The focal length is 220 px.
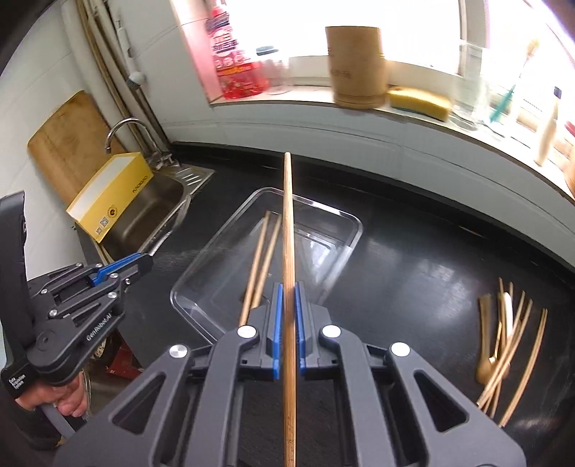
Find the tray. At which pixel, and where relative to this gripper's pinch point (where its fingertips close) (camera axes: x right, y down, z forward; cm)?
[354,230], offset (9.8, -4.5, 19.4)

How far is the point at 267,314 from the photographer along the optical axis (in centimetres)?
9.1

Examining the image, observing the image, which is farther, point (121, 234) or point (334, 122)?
point (121, 234)

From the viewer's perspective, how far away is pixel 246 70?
361mm

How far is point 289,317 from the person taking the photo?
0.107m

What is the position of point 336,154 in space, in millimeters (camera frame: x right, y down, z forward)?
(92, -159, 405)

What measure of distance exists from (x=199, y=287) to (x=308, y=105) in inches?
14.62

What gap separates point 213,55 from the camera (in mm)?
340

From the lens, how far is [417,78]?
25.0 centimetres

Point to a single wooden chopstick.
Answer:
(288, 223)

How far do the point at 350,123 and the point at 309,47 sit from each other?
0.625ft

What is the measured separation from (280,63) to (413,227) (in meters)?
0.404

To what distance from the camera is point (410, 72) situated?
0.251 m

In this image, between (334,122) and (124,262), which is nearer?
(124,262)

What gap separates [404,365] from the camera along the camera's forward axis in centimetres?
5.4

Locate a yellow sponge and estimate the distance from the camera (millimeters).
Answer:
(420, 98), 242 millimeters

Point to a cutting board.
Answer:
(68, 143)

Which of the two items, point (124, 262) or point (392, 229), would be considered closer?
point (124, 262)

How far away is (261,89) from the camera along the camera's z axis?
405 mm

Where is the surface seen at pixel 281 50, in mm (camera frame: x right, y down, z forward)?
(-14, -356, 313)

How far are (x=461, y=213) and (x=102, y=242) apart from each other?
0.913 metres
